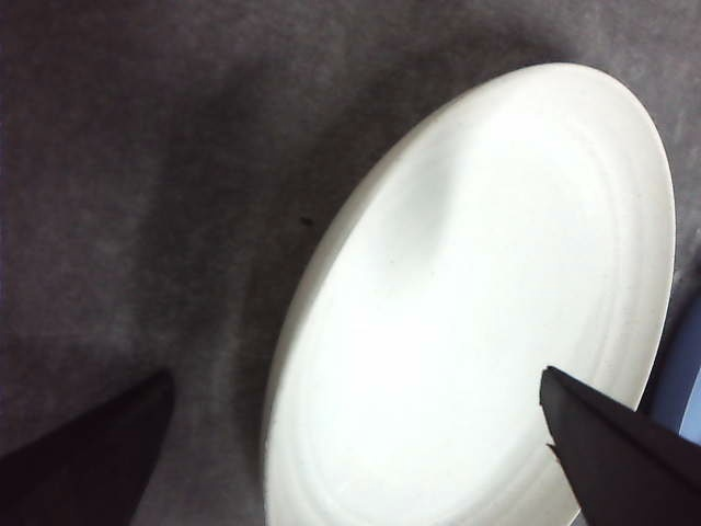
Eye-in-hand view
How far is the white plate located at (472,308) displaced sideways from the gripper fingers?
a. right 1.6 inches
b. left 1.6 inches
a
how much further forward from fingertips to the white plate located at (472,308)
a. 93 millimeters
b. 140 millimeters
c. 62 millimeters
c
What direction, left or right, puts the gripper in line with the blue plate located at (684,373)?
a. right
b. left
a
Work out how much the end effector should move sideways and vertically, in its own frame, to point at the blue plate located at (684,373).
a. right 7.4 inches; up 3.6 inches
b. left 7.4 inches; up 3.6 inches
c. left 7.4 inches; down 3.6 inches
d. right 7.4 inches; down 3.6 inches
d
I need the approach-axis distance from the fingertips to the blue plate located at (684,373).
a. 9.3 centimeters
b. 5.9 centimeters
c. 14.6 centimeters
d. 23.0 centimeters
c
